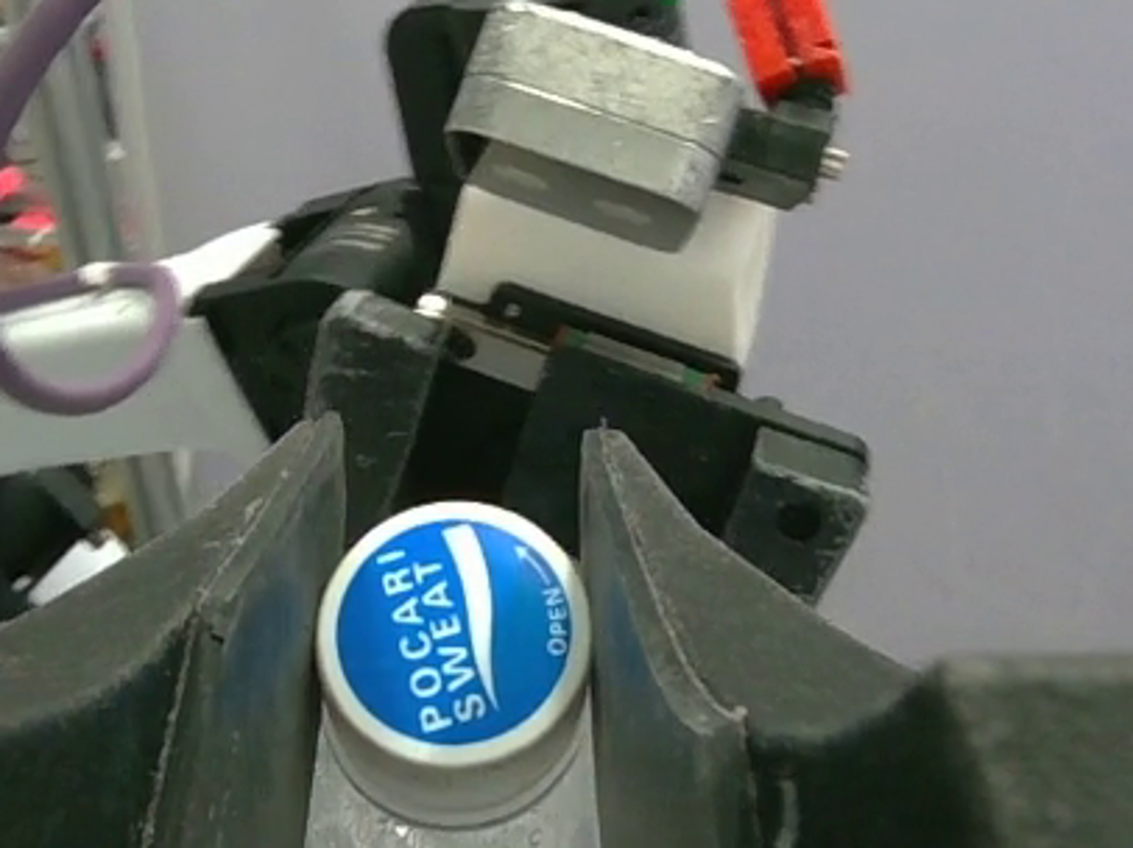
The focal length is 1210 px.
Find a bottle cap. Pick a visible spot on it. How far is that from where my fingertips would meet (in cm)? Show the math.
Where the fingertips would meet: at (460, 453), depth ≈ 14.9 cm
Bottle cap: at (456, 626), depth ≈ 12.0 cm
Forward = object depth − fingertip depth = 12.0 − 14.9 = -2.9 cm
Right of the fingertips ≈ 0.1 cm
Down from the fingertips ≈ 1.3 cm
Total distance = √(forward² + right² + down²) = √((-2.9)² + 0.1² + 1.3²) = 3.2 cm
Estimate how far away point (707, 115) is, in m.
0.182
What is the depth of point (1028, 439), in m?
0.673
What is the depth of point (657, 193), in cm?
18.1
